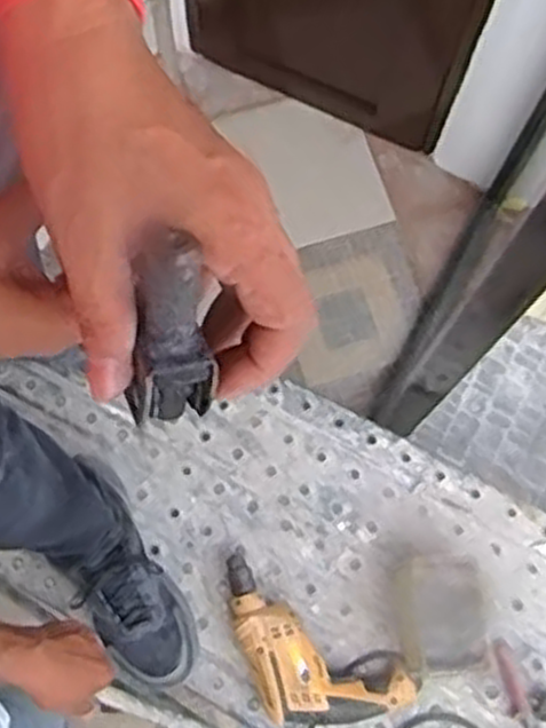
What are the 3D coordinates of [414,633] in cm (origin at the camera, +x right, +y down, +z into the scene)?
(17.0, 32.6, 113.2)

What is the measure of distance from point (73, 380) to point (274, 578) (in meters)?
0.396

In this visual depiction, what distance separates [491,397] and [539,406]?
11.4cm

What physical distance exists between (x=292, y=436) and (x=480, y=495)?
261 mm

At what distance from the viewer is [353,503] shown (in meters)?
1.227

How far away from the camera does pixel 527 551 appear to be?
1.227m

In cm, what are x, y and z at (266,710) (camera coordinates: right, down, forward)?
(-1.0, 42.1, 112.9)

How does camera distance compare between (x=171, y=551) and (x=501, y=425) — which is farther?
(x=501, y=425)

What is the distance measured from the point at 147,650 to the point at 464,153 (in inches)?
58.25

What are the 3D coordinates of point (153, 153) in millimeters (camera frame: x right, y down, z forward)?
(-38, -68, 285)

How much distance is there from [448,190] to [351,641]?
1480 millimetres

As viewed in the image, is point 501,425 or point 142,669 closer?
point 142,669

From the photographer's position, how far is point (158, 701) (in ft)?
3.618

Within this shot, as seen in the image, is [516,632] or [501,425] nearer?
[516,632]

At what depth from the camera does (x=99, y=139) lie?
0.928 ft

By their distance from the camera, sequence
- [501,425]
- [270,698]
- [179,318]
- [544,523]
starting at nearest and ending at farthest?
[179,318]
[270,698]
[544,523]
[501,425]

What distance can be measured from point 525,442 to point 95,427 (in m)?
1.265

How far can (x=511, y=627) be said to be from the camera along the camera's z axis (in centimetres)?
119.2

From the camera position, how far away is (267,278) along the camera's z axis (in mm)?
298

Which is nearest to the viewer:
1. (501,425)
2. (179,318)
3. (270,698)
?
(179,318)

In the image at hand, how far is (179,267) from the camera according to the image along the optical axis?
11.27 inches

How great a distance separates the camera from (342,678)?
1133 mm

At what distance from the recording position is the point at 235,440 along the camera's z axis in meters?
1.261
